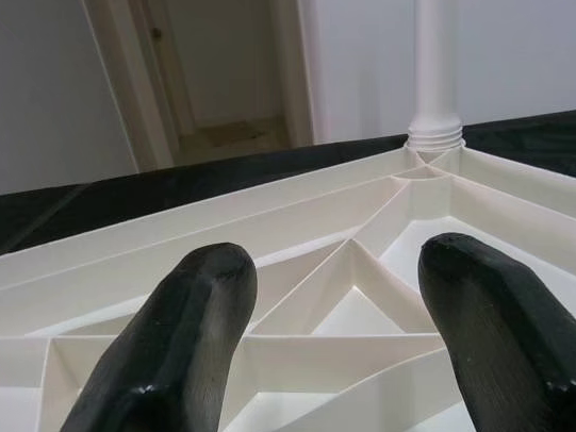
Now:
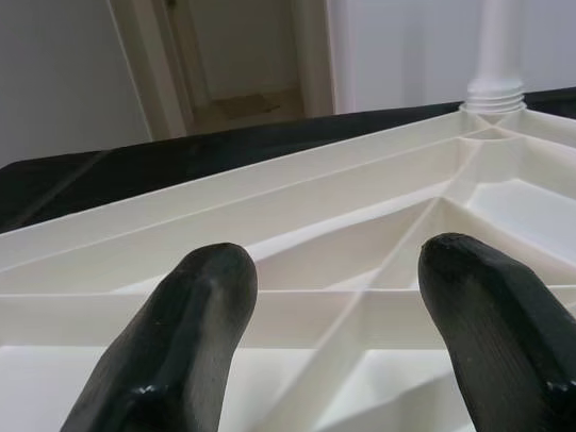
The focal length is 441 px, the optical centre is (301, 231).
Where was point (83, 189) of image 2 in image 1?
[60, 224]
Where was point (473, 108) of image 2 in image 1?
[414, 145]
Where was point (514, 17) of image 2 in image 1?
[447, 64]
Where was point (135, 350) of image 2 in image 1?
on the gripper
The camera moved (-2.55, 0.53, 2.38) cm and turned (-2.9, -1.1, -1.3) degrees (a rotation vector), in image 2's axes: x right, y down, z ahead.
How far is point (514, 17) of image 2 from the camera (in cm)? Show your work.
Match in image 1: (447, 64)
Lens distortion: small
Corrected for the turn = (447, 64) rotated by (2.9, 1.1, 1.3) degrees = (464, 40)
Shift in x = 464 − 514 = -50 px
Pixels from centre = 464 − 301 = 163 px
Depth = (focal length × move right − pixels from centre × move ahead) ÷ shift = (441 × (-2.55) − 163 × 2.38) ÷ (-50) = (-1124.55 − 387.94) ÷ (-50) = -1512.49 ÷ (-50) = 30.2 cm
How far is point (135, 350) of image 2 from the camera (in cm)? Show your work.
Match in image 1: it moves with the camera, so can't triangulate
Depth by eye ≈ 6.3 cm
